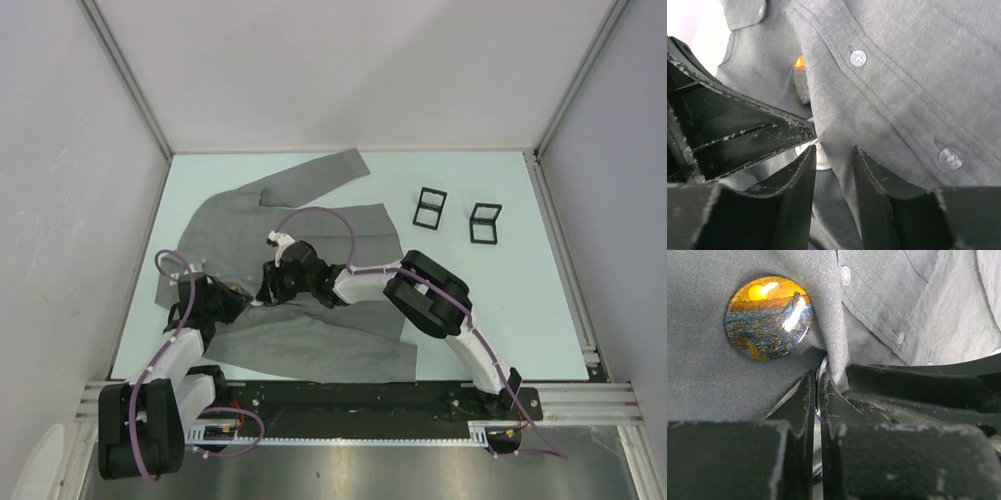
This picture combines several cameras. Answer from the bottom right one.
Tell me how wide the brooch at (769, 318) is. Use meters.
About 0.04 meters.
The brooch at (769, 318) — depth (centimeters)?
About 11 centimeters.
